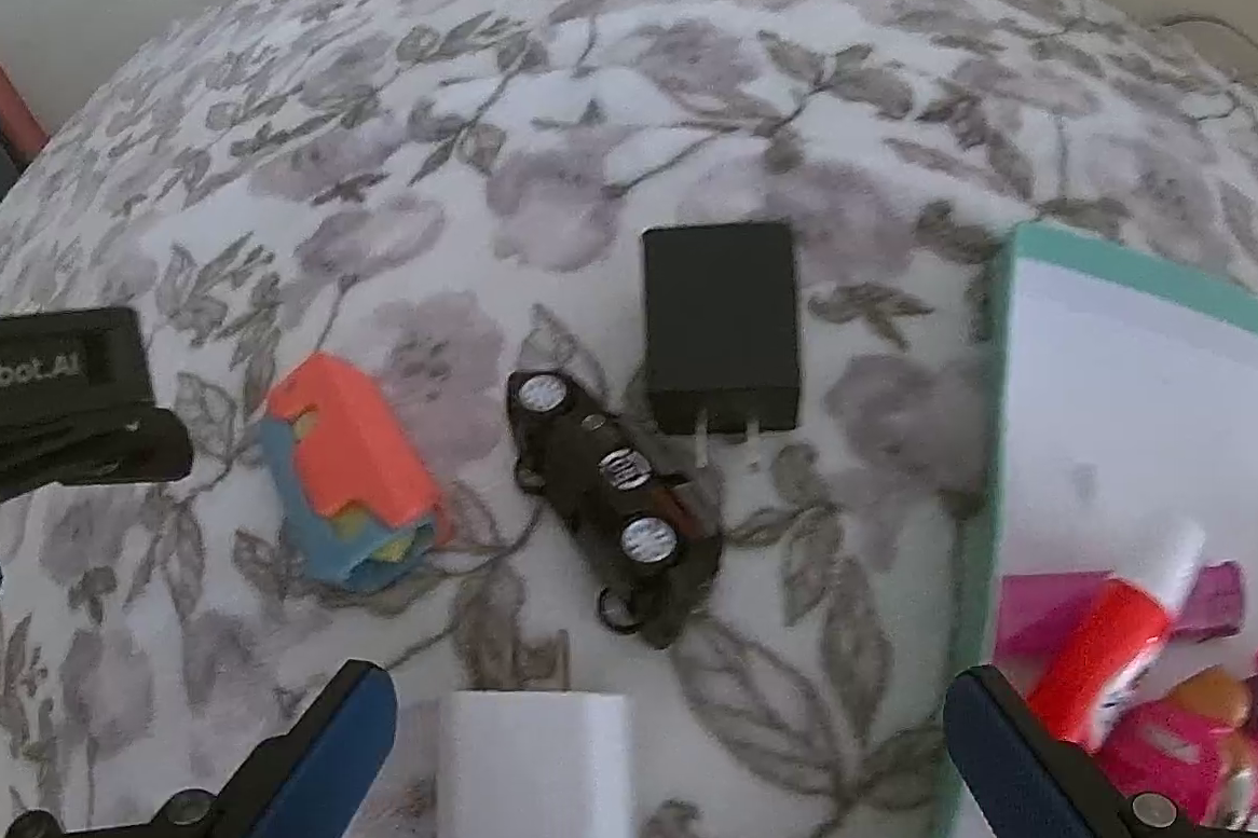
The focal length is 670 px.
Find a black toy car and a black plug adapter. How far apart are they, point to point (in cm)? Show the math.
Black toy car: at (614, 498), depth ≈ 13.9 cm
Black plug adapter: at (722, 327), depth ≈ 16.1 cm
Offset across the image ≈ 4.8 cm
Depth offset = 16.1 - 13.9 = 2.2 cm
Total distance = √(offset across the image² + depth offset²) = √(4.8² + 2.2²) = 5.3 cm
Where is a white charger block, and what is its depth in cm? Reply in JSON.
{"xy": [538, 791], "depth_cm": 11.9}
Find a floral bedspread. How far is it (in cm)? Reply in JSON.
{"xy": [653, 69], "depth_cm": 25.0}
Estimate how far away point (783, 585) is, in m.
0.160
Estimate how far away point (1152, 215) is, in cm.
19.4
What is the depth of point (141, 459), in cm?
12.0
